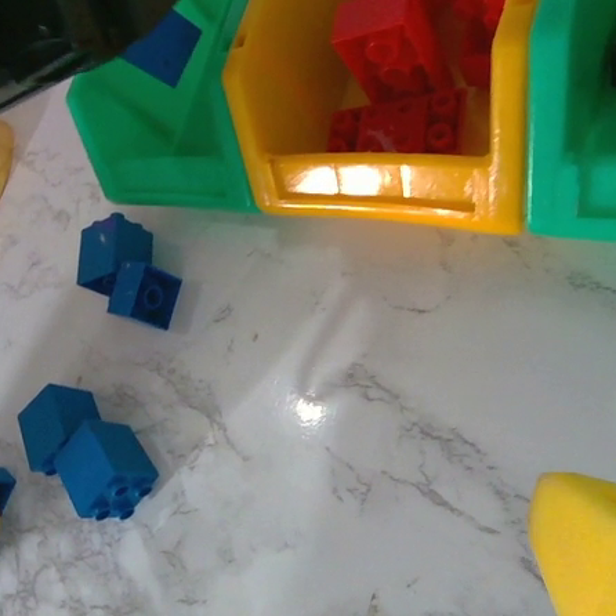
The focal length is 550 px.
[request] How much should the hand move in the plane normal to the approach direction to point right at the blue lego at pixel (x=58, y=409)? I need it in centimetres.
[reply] left 11.5 centimetres / down 11.6 centimetres
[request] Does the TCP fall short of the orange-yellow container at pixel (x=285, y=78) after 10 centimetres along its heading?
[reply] yes
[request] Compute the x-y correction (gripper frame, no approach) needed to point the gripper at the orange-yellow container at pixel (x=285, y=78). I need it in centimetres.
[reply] right 0.9 centimetres / up 5.6 centimetres
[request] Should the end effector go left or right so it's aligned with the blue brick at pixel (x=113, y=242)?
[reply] left
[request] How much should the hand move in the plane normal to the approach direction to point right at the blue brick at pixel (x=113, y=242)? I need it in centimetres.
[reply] left 8.8 centimetres / down 3.6 centimetres
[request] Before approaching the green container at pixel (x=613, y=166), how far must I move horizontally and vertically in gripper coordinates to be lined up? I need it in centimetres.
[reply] right 10.7 centimetres / up 3.7 centimetres
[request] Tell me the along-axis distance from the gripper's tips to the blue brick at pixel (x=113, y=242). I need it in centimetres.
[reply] 23.0 centimetres
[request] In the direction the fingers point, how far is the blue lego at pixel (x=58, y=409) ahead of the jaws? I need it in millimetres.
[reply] 176 millimetres
